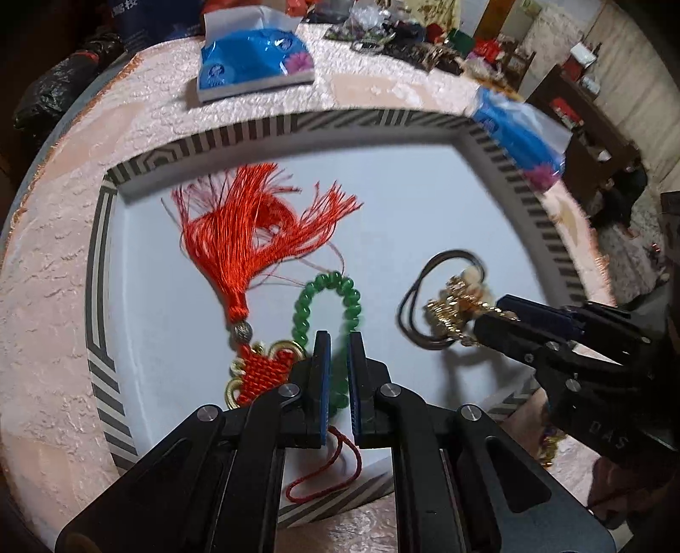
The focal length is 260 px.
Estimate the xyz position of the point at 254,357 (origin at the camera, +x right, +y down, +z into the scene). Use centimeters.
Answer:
(-4.2, 4.1, 12.7)

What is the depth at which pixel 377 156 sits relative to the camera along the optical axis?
19.8 centimetres

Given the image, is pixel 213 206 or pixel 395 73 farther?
pixel 395 73

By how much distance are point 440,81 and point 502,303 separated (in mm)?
393

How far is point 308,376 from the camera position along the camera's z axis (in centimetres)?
9.1

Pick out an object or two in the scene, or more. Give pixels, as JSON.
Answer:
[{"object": "green bead bracelet", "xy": [327, 294]}, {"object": "striped tray", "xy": [96, 272]}]

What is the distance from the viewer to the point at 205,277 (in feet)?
0.462

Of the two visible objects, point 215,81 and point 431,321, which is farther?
point 215,81

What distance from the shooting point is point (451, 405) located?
0.441 ft

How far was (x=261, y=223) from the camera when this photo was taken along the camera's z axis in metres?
0.159

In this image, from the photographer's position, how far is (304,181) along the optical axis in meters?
0.177

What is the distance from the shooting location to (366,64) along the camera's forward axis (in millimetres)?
293

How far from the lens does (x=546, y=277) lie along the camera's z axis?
17.8 centimetres

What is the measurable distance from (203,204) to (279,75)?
18.1 centimetres

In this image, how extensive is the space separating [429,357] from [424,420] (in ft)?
0.285

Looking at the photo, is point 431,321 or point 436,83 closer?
point 431,321

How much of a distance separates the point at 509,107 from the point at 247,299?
335mm

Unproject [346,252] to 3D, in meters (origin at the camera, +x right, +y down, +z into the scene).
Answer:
(0.006, -0.016, 0.161)
